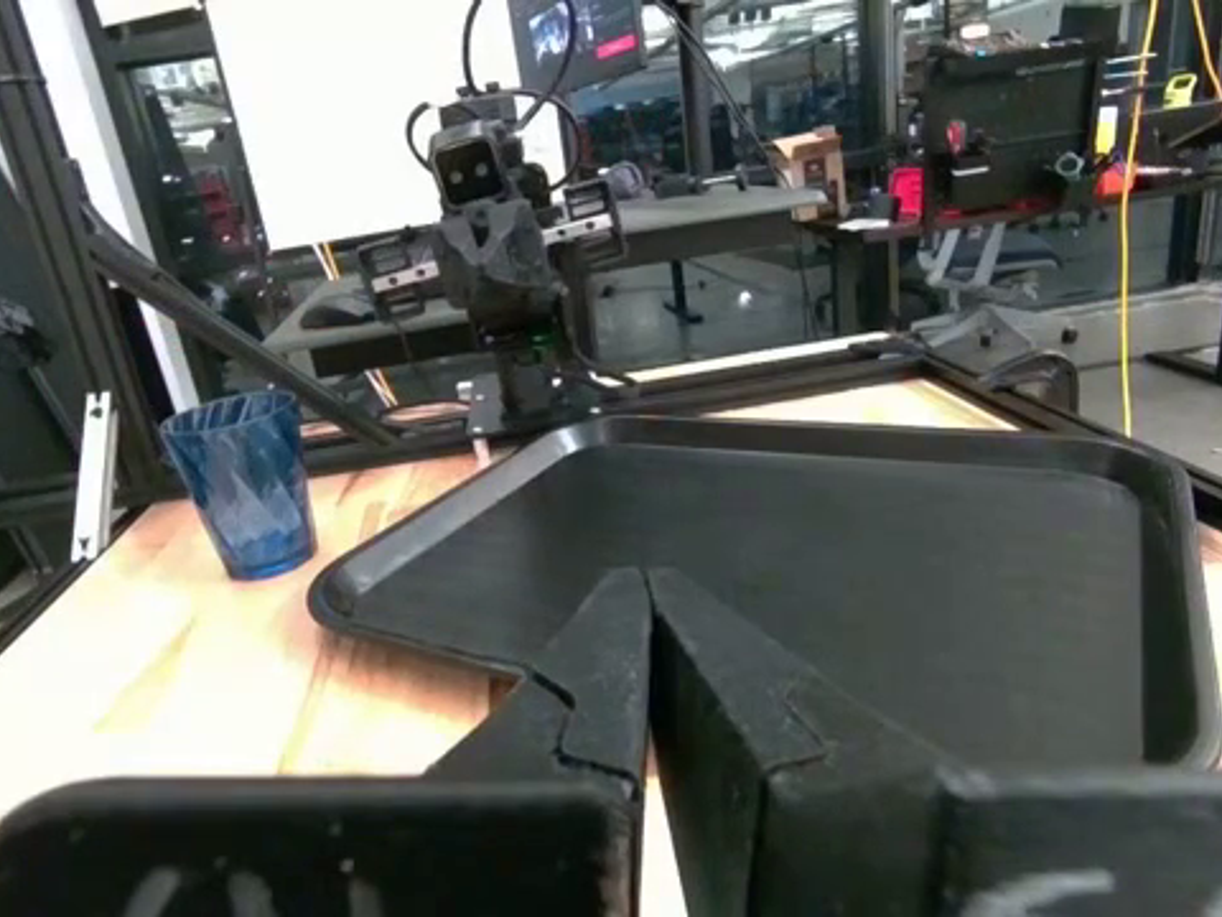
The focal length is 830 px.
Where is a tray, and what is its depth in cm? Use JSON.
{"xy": [968, 564], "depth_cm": 46.0}
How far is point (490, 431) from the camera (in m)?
0.743
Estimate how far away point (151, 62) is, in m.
2.899
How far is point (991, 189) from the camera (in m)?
2.288
